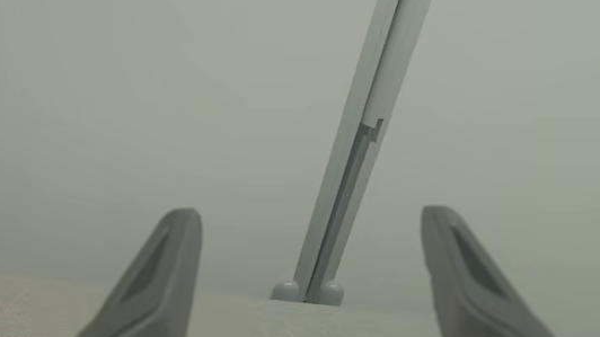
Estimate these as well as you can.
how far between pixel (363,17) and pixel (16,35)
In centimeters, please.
39.3 cm

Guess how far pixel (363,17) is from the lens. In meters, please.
0.692 m

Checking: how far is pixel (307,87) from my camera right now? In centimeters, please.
70.1 cm

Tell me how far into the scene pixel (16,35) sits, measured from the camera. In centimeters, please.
58.9 cm

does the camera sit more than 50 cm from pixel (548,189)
yes

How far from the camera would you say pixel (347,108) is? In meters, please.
0.727 m

